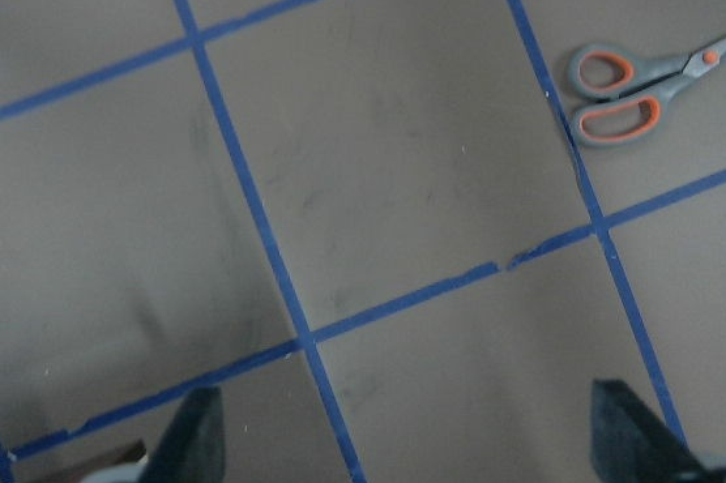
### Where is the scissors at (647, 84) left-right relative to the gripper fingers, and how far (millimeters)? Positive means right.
206

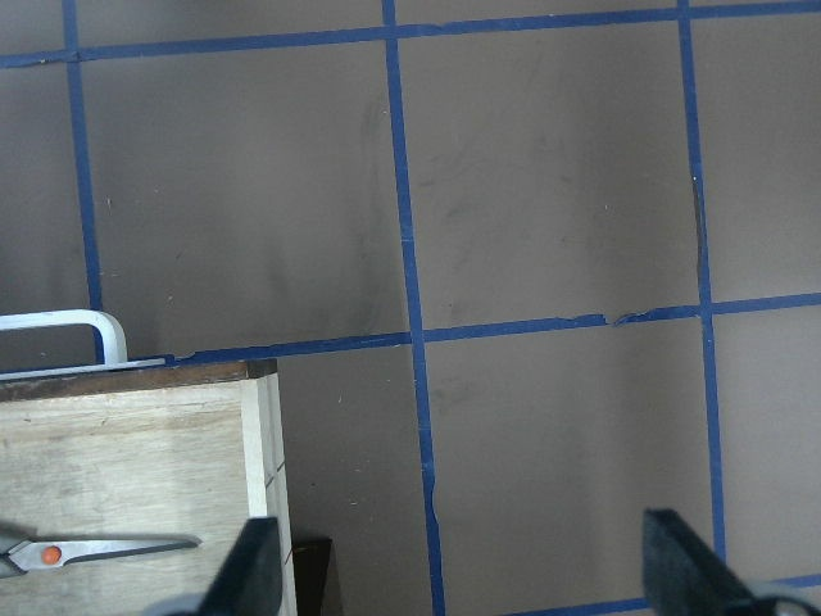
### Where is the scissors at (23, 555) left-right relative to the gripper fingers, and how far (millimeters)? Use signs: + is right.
-237

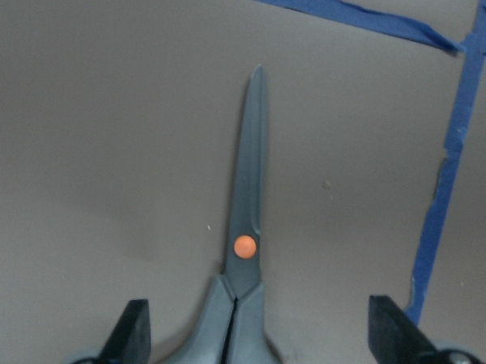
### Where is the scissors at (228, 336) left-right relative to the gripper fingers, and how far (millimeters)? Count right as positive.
-12

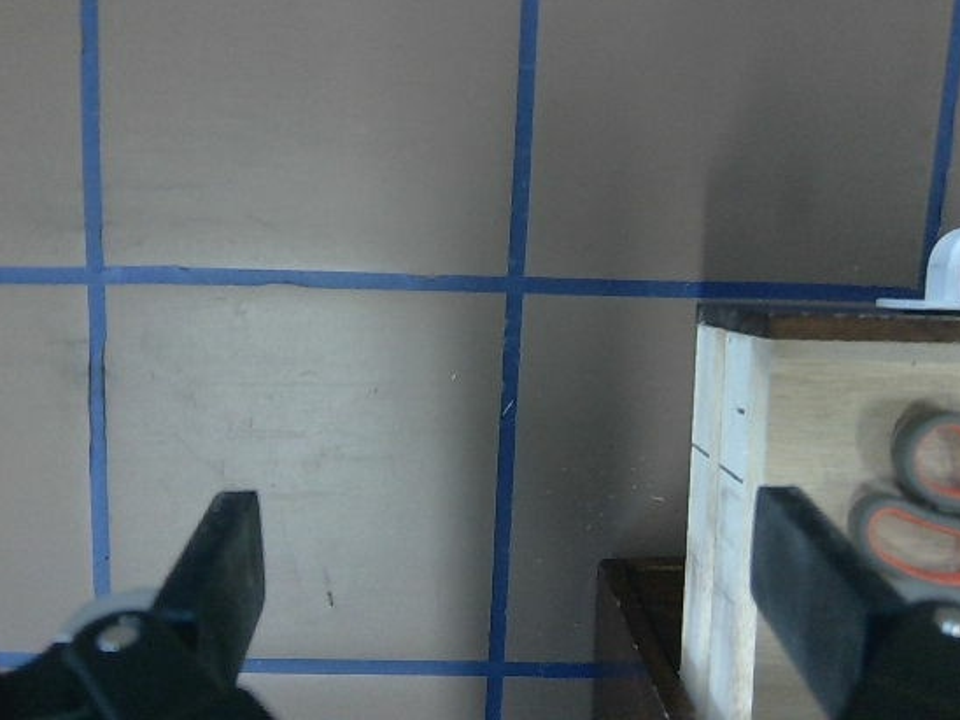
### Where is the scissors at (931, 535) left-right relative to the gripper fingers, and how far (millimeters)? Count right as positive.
200

